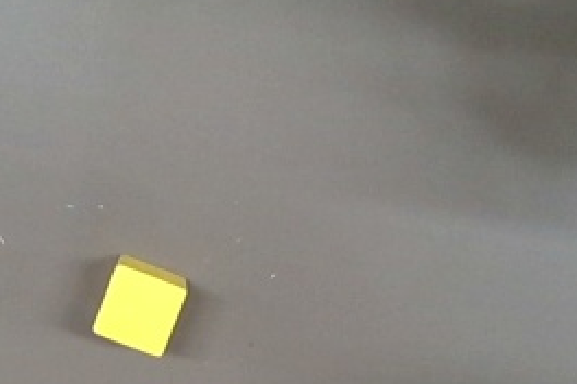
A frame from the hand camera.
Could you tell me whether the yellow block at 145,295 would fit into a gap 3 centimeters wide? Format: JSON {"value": false}
